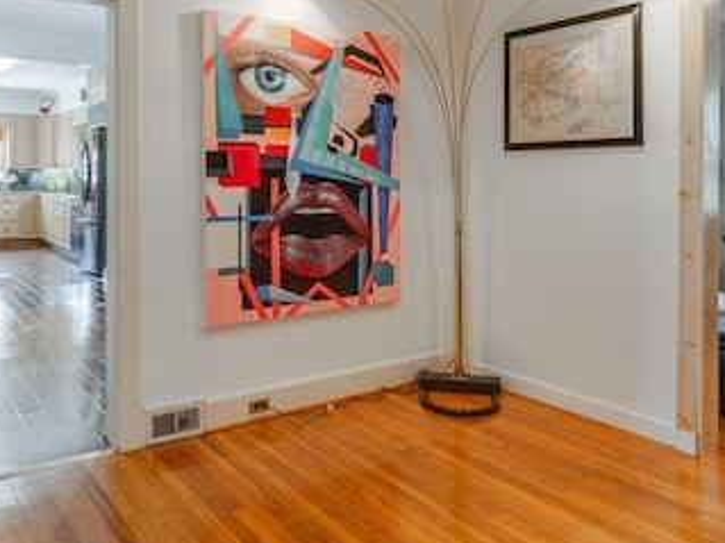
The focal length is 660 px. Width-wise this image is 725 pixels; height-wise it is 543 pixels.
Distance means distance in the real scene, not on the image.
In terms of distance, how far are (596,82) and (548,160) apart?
0.47m

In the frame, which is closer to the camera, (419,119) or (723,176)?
(419,119)

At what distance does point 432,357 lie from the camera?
161 inches

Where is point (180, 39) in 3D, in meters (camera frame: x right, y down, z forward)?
(-0.85, -1.08, 2.90)

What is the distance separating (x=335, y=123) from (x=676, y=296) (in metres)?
1.81

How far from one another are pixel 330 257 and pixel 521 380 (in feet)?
4.24

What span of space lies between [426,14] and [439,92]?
0.46m

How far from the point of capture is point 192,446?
120 inches

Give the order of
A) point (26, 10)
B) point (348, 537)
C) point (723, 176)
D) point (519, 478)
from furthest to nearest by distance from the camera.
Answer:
point (723, 176) > point (26, 10) > point (519, 478) > point (348, 537)

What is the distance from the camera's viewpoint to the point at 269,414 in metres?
3.38

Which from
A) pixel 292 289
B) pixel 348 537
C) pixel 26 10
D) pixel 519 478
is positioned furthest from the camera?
pixel 26 10

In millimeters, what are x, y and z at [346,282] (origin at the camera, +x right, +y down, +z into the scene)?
(-99, 47, 3602)

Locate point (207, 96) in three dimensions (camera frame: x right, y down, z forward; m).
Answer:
(-0.73, -0.83, 2.98)

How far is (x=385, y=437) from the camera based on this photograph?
10.5 feet

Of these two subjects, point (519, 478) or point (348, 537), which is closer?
point (348, 537)

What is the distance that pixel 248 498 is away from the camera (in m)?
2.58

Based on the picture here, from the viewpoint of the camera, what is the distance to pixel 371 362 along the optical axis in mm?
3807

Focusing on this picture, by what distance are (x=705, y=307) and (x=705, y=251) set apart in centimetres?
25

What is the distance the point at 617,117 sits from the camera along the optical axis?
3.23m

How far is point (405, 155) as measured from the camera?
3780mm

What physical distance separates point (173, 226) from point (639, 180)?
2.20m

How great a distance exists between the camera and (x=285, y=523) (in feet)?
7.94

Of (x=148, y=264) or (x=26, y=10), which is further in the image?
(x=26, y=10)
